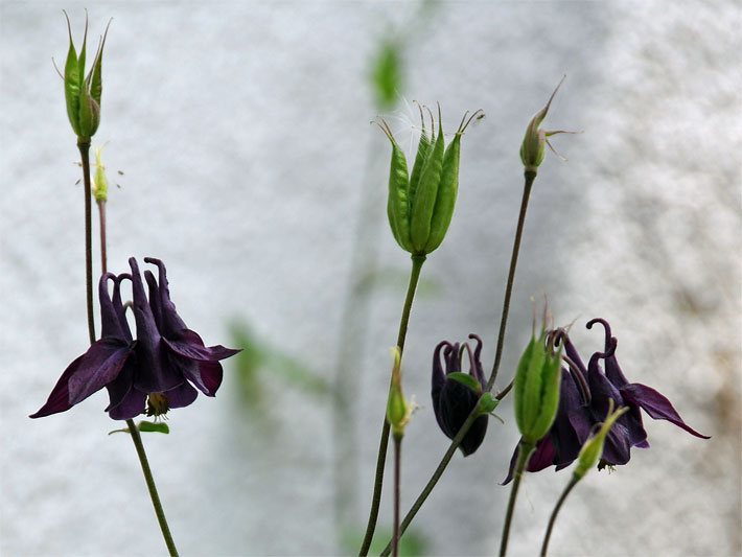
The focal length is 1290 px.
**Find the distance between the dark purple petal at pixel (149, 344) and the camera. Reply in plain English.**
Maybe 28.1 cm.

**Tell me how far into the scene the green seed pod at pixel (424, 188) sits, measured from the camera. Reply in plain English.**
I'd estimate 28.1 cm.

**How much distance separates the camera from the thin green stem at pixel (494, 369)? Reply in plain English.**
Maybe 29.0 cm.

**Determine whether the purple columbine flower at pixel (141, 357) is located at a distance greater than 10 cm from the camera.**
yes

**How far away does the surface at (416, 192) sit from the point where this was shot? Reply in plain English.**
Around 28.4 cm.

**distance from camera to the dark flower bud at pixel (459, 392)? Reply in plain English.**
Looks like 29.8 cm.

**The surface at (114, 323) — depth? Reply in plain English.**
Looks like 28.5 cm.

